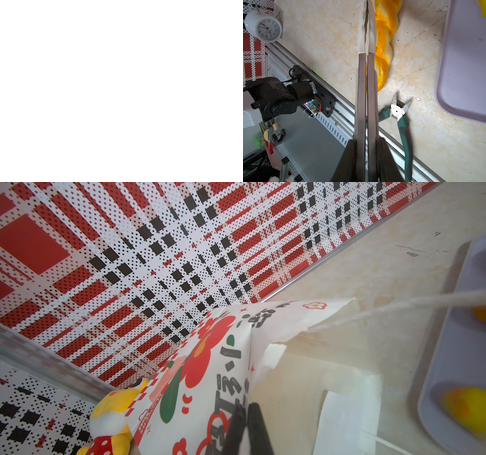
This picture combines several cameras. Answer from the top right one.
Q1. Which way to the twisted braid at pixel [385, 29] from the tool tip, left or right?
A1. right

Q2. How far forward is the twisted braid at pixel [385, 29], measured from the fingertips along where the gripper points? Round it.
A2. around 6 inches

